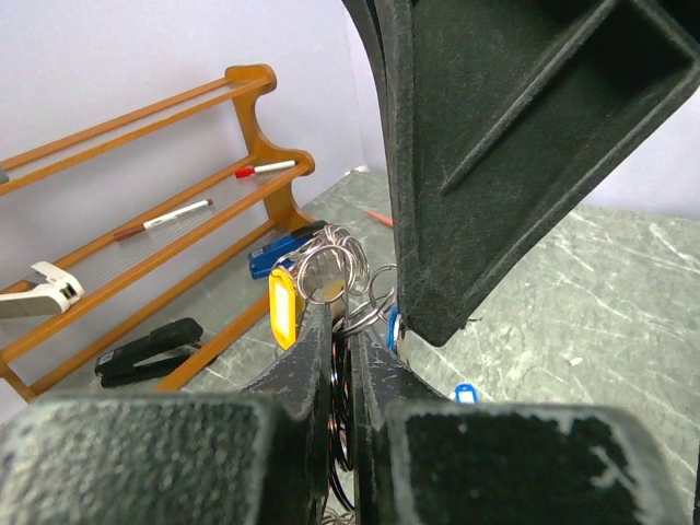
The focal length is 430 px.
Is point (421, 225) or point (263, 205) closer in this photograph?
point (421, 225)

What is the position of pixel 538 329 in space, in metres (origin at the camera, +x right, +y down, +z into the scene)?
(0.243, 0.082, 0.545)

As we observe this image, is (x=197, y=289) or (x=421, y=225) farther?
(x=197, y=289)

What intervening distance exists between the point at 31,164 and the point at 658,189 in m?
0.934

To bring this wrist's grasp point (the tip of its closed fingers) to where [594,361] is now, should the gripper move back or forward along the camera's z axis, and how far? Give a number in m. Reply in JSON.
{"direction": "forward", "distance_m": 0.343}

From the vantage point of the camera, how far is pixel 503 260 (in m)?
0.093

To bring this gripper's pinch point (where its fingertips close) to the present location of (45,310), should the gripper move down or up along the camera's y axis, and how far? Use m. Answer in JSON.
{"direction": "down", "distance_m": 0.029}

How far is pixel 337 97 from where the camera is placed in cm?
94.2

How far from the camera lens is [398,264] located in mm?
97

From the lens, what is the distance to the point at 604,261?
628 millimetres

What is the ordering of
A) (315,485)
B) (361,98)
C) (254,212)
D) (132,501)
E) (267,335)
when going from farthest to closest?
(361,98) > (254,212) > (267,335) > (315,485) > (132,501)

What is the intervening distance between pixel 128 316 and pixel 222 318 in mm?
157

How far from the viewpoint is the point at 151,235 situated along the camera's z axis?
59.3 centimetres

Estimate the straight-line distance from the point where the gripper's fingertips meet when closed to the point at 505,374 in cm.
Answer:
40.8

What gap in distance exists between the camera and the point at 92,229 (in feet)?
2.001

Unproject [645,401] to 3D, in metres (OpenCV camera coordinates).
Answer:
(0.311, 0.143, 0.443)

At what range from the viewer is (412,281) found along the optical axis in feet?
0.317

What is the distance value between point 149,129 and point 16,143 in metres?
0.153

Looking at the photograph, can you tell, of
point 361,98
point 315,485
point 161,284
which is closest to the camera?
point 315,485

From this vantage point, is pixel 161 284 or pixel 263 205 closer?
pixel 161 284

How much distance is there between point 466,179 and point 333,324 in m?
0.060

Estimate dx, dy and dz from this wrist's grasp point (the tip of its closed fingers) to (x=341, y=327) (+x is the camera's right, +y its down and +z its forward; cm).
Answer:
(-0.3, 0.0, -2.1)

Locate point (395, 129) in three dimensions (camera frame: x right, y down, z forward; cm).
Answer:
(1.0, -2.8, 8.9)

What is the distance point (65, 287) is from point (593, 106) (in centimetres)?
52.4

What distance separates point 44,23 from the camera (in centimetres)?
50.6

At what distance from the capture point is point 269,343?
1.981 ft

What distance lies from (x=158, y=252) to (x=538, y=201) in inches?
20.99
